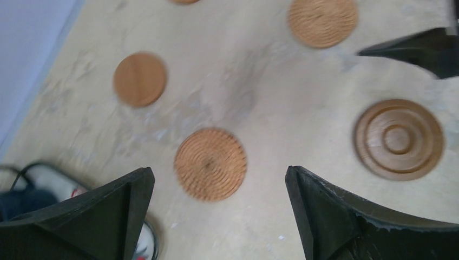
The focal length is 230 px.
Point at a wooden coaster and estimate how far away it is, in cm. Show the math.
Location: (399, 135)
Edge pixels: (399, 99), (399, 180)
Size in pixels = 180 - 99 = 81 px
Actual size ≈ 10.9 cm
Distance = focal length · actual size / size in pixels = 230 · 10.9 / 81 = 31.0 cm
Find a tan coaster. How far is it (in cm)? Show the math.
Location: (211, 162)
Edge pixels: (194, 132), (227, 196)
Size in pixels = √((227 - 194)² + (196 - 132)²) = 72 px
Actual size ≈ 10.7 cm
Distance = focal length · actual size / size in pixels = 230 · 10.7 / 72 = 34.2 cm
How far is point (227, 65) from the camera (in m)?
0.362
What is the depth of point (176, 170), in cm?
35.3
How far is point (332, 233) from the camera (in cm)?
8.7
